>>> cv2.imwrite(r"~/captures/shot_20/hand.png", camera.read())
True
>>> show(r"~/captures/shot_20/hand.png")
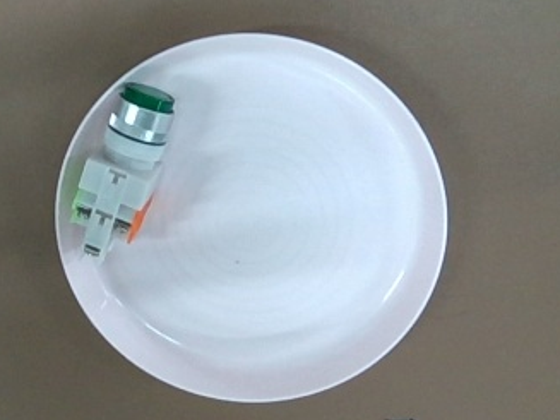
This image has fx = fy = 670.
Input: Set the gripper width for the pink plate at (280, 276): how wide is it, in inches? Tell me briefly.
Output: The width of the pink plate at (280, 276) is 7.2 inches.
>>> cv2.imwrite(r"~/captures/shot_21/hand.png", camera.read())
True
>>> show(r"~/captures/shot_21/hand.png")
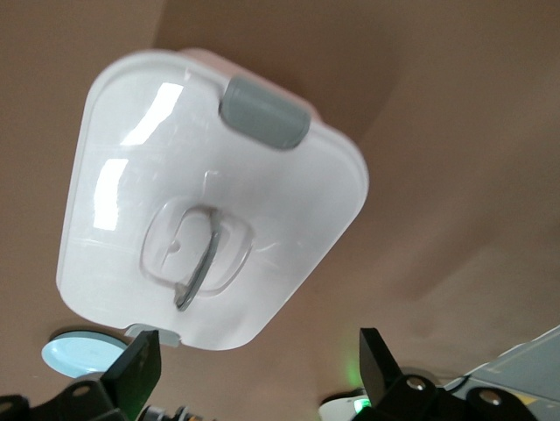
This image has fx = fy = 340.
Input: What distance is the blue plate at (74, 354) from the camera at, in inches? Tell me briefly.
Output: In this image, the depth of the blue plate at (74, 354) is roughly 27.7 inches.
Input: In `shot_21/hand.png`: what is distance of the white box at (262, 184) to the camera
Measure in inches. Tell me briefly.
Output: Looking through the camera, the white box at (262, 184) is about 11.1 inches away.
